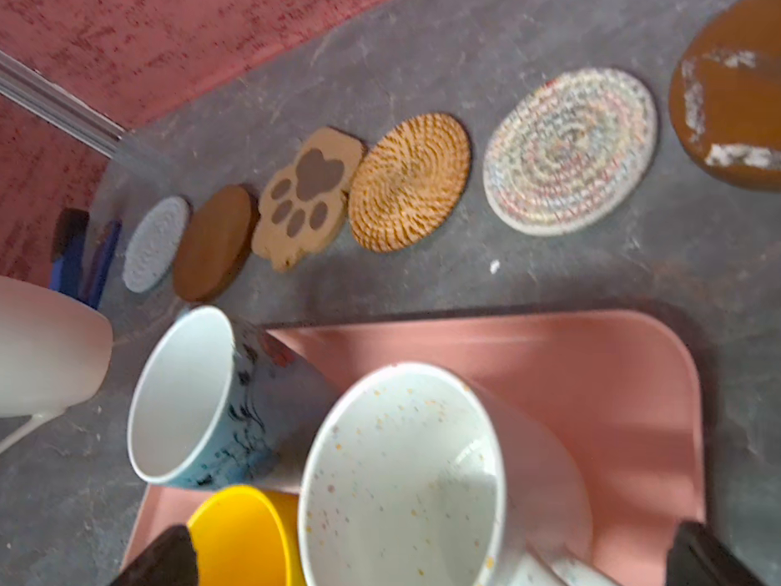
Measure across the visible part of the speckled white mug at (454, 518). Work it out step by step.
Real size ≈ 11.3 cm
Edges: (298, 500), (591, 534)
Size in the image = √((591 - 298)² + (534 - 500)²) = 295 px
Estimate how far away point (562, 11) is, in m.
0.39
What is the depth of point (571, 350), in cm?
28.1
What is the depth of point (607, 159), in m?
0.31
